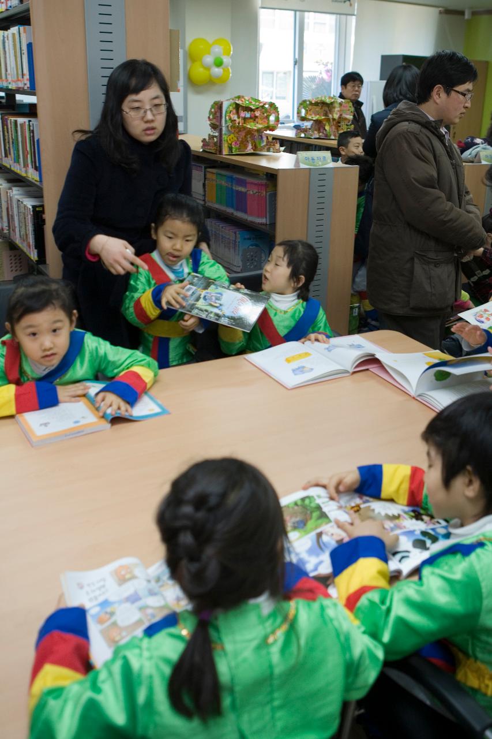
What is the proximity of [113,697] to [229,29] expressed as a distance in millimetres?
9129

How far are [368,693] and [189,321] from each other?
1279 millimetres

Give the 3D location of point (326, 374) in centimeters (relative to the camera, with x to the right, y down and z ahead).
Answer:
(24, 1, 193)

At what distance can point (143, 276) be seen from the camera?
7.36 feet

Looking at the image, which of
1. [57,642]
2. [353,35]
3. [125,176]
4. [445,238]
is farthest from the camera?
[353,35]

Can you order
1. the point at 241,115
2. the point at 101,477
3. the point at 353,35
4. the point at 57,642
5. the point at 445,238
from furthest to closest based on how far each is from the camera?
the point at 353,35 > the point at 241,115 > the point at 445,238 > the point at 101,477 > the point at 57,642

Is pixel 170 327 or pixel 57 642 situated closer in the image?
pixel 57 642

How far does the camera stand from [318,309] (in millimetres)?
2309

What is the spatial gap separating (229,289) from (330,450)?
30.1 inches

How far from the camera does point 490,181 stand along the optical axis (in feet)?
9.36

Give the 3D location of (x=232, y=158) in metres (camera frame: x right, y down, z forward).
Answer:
(-0.08, -1.25, 3.88)

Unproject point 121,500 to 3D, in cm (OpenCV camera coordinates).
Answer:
(-25, 27, 132)

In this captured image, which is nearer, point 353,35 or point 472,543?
point 472,543

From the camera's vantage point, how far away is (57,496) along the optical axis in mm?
1336

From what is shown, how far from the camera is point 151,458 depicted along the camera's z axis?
1.49m

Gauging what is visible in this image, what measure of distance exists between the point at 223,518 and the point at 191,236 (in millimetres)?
1597

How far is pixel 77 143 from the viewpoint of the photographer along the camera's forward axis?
2.14 metres

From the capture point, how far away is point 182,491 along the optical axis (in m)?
0.79

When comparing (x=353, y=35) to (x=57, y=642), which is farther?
(x=353, y=35)

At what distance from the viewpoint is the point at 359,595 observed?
1.01 m

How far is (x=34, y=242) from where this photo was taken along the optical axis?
151 inches

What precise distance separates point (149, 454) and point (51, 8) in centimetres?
173

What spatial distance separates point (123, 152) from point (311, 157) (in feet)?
5.01
